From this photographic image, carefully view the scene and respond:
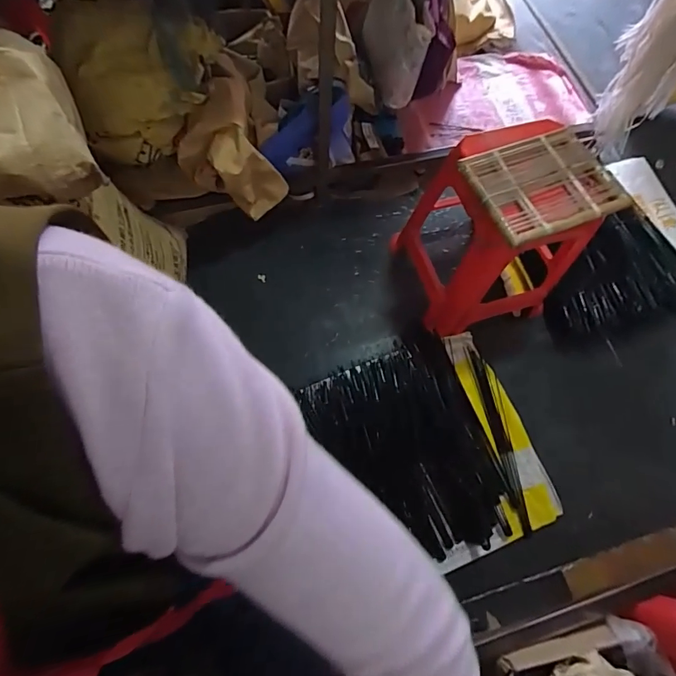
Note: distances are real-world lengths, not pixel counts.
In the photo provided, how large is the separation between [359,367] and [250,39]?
40.85 inches

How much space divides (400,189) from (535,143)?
20.93 inches

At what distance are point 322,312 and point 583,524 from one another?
88.6 cm

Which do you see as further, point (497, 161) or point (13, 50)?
point (497, 161)

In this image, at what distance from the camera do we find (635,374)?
3.935ft

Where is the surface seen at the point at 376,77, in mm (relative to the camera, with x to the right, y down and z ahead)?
(125, -839, 1357)

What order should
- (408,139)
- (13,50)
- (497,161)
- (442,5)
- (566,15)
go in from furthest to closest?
(566,15) > (408,139) > (442,5) > (497,161) > (13,50)

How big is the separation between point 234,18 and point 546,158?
1079mm

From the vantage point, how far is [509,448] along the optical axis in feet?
3.672

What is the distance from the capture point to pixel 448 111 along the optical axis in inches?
61.01

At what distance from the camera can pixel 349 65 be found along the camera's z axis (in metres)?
1.247

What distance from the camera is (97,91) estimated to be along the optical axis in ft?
3.286

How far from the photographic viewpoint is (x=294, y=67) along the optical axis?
4.155 ft

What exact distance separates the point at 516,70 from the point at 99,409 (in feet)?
6.480

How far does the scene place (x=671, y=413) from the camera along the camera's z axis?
3.889 ft

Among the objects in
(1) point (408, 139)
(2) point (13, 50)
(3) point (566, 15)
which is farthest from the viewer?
(3) point (566, 15)

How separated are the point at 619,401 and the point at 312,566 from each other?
1256 millimetres

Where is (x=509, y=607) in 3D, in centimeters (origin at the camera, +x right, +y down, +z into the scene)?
(40.2, 63.1, 98.5)

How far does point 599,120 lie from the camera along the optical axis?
1344 mm

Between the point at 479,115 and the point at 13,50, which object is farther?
the point at 479,115

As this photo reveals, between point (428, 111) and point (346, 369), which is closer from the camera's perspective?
point (346, 369)

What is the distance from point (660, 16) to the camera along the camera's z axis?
1.110 metres

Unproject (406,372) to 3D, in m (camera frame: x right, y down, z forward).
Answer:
(0.192, 0.097, 1.172)
